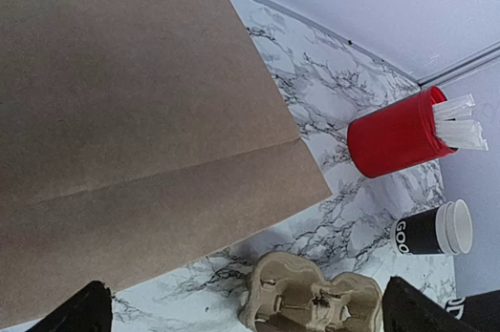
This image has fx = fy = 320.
Q1. Is a rightward sweep from the image centre the one that risks meeting the red cup?
A1. Yes.

Q2. To extend this photo's scene beyond the red cup, continuing away from the gripper, should I add canvas on the left or right edge?
A2. Right.

